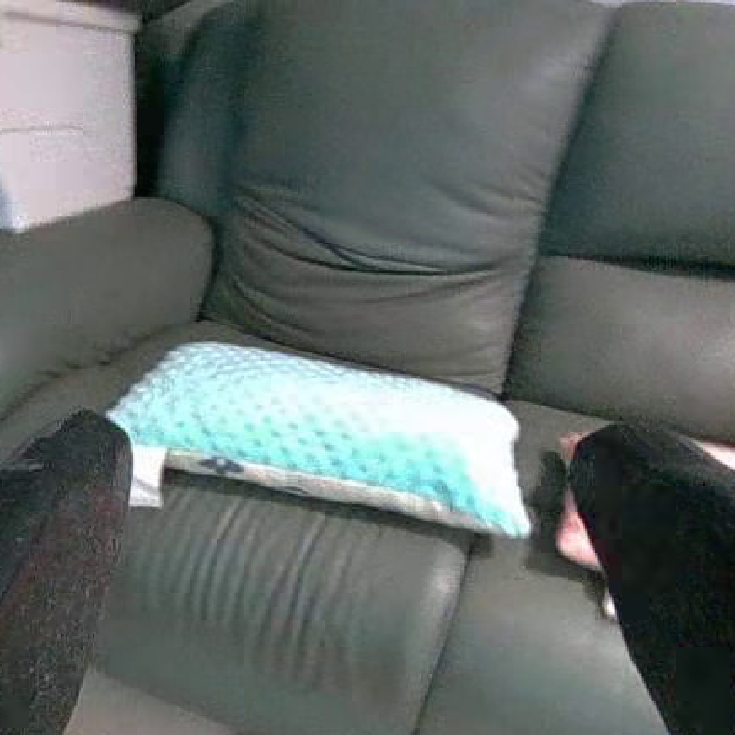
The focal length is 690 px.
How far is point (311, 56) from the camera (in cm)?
103.3
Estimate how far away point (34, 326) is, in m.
0.857
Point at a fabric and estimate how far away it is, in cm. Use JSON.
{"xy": [316, 429], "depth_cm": 71.6}
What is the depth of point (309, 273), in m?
1.077
